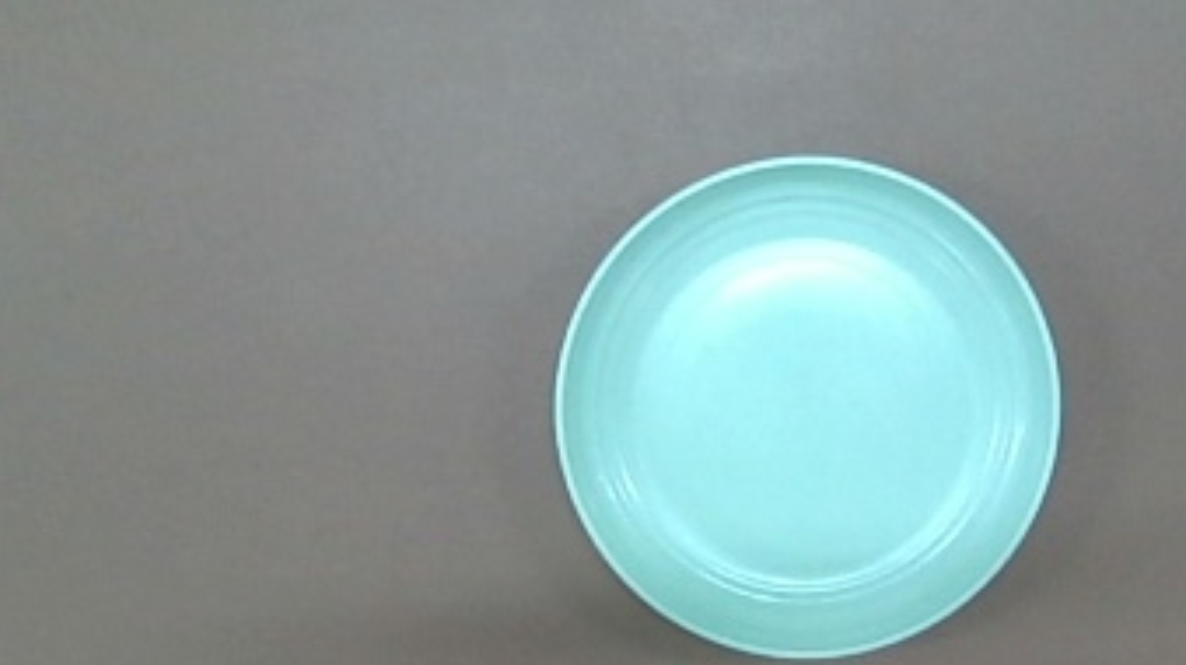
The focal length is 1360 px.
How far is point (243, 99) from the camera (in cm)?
53.9
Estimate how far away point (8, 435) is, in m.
0.560
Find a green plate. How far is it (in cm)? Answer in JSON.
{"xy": [806, 386], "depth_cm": 54.9}
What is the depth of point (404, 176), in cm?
54.3
